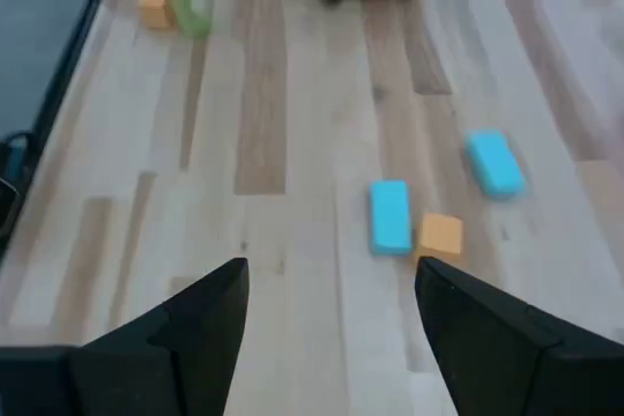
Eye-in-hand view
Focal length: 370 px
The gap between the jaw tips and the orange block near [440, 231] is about 0.191 m.
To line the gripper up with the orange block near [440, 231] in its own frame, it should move 0.094 m to the right and 0.055 m down.
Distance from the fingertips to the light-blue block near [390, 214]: 0.200 m.
